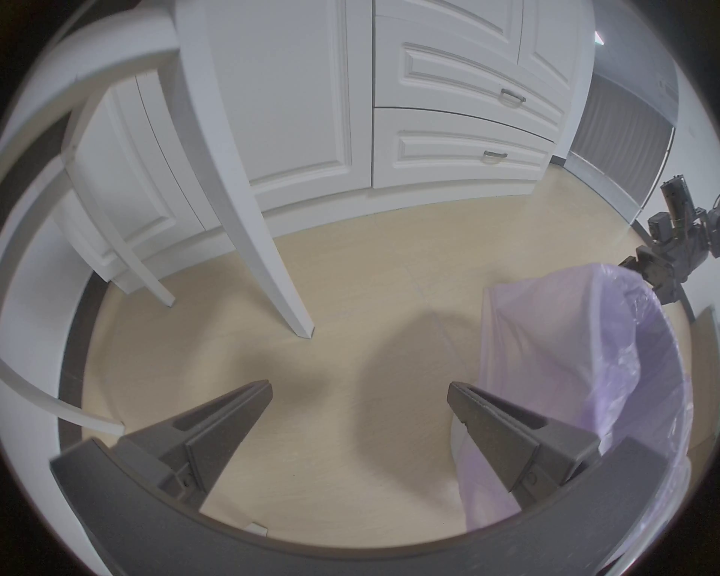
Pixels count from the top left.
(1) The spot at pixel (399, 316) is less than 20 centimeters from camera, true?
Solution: no
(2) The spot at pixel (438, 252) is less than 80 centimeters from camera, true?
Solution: yes
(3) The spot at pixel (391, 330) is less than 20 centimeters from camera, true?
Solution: no
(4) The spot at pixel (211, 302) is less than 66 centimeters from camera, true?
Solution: yes
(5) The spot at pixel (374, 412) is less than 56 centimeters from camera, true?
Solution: yes
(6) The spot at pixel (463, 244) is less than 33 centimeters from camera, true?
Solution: no
